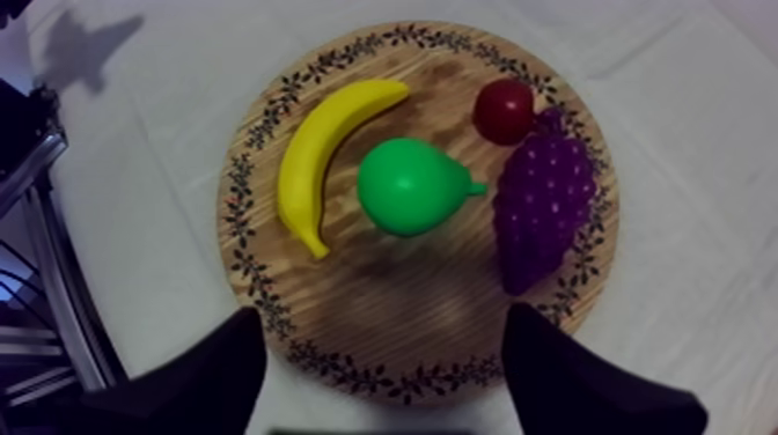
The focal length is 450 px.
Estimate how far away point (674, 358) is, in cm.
28.7
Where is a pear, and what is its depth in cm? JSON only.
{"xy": [411, 185], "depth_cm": 27.7}
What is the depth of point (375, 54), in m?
0.362
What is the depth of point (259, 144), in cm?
34.5
